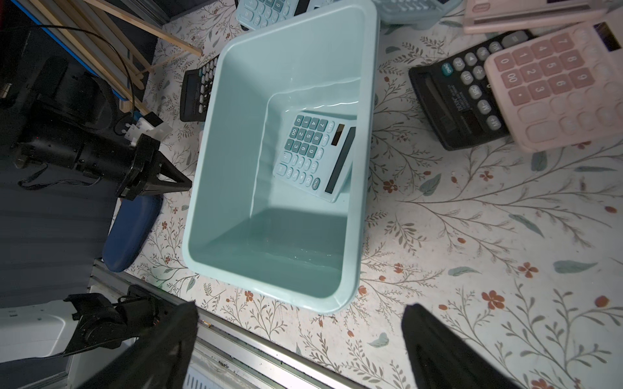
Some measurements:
The real-world distance between the spot at (524, 72) and the spot at (357, 95) is approximately 19.3 centimetres.
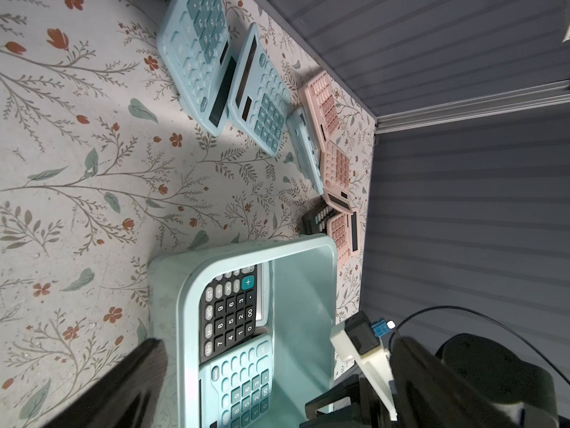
The real-world distance between the spot at (238, 168) and the spot at (127, 208) is approximately 16.2 centimetres.
